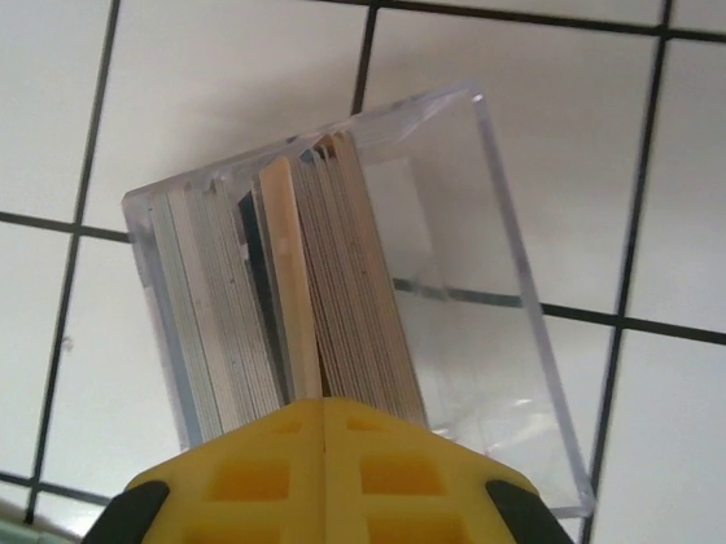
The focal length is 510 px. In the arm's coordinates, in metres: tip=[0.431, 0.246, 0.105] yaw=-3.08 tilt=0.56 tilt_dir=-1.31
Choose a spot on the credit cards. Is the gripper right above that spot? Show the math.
Credit cards: at (346, 272)
Spot straight below the gripper: (355, 356)
Offset right in the image ~ 0.004 m
Offset up in the image ~ 0.029 m
Image right, in the arm's axes = (cos(yaw), sin(yaw)) = (cos(-3.08), sin(-3.08)) = (-0.998, -0.062)
Image up, in the arm's axes = (-sin(yaw), cos(yaw)) = (0.062, -0.998)
Move = offset right * image right + offset up * image up = 0.004 * (-0.998, -0.062) + 0.029 * (0.062, -0.998) = (-0.002, -0.029) m
New position = tip + move = (0.431, 0.246) + (-0.002, -0.029) = (0.429, 0.217) m
Distance to move = sqrt((-0.002)**2 + (-0.029)**2) = 0.029 m
Lined up (within 0.02 m)? 0.029 >= 0.02, so no
